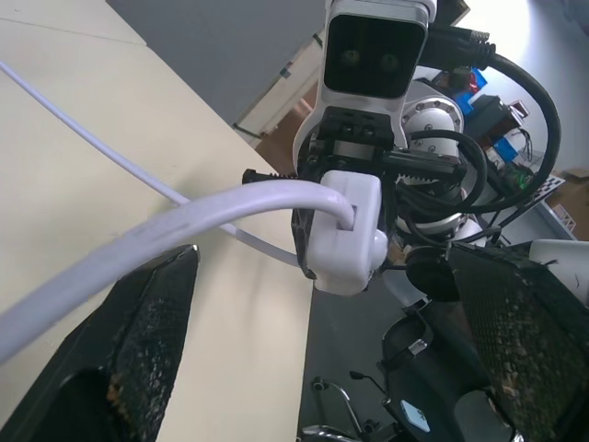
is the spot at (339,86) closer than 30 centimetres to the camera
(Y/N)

Y.

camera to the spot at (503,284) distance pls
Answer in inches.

Approximately 3.0 inches.

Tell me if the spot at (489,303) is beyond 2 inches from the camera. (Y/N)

Y.

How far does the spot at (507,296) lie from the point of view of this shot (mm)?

Approximately 75 millimetres.

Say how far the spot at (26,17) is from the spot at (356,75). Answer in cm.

Approximately 39.0 centimetres.

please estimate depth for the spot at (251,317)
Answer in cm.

Approximately 29.7 centimetres.

